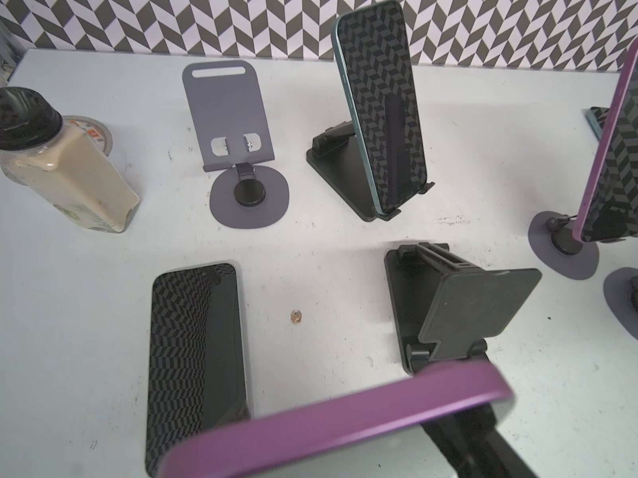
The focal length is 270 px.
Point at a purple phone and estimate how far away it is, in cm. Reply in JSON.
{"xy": [241, 449], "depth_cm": 5.4}
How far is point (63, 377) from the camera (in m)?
0.21
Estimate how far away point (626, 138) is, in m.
0.22
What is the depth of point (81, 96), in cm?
33.4
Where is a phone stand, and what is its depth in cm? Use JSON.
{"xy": [457, 302], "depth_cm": 18.0}
